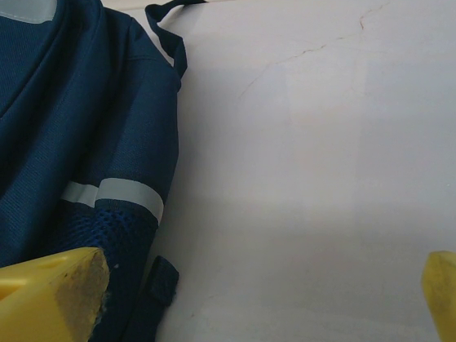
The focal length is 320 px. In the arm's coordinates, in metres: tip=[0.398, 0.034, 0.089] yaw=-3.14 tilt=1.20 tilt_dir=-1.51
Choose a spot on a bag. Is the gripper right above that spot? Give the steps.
Bag: pixel (90, 89)
Where the gripper would land: (286, 329)
Error right in the picture ~ -0.094 m
Error up in the picture ~ 0.100 m
Picture right, in the arm's axes = (cos(yaw), sin(yaw)) = (cos(-3.14), sin(-3.14)) = (-1.000, -0.002)
Picture up, in the arm's axes = (-sin(yaw), cos(yaw)) = (0.002, -1.000)
Move = error right * picture right + error up * picture up = -0.094 * (-1.000, -0.002) + 0.100 * (0.002, -1.000) = (0.094, -0.100) m
Goal = tip + move = (0.398, 0.034) + (0.094, -0.100) = (0.492, -0.066) m
Distance to move = sqrt(0.094**2 + (-0.100)**2) = 0.137 m
Lined up (within 0.02 m)? 0.137 >= 0.02, so no
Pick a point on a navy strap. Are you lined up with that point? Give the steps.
Navy strap: pixel (171, 42)
Where the gripper would land: (286, 329)
Error right in the picture ~ -0.100 m
Error up in the picture ~ 0.248 m
Picture right, in the arm's axes = (cos(yaw), sin(yaw)) = (cos(-3.14), sin(-3.14)) = (-1.000, -0.002)
Picture up, in the arm's axes = (-sin(yaw), cos(yaw)) = (0.002, -1.000)
Move = error right * picture right + error up * picture up = -0.100 * (-1.000, -0.002) + 0.248 * (0.002, -1.000) = (0.100, -0.248) m
Goal = tip + move = (0.398, 0.034) + (0.100, -0.248) = (0.498, -0.214) m
Distance to move = sqrt(0.100**2 + (-0.248)**2) = 0.267 m
Lined up (within 0.02 m)? 0.267 >= 0.02, so no
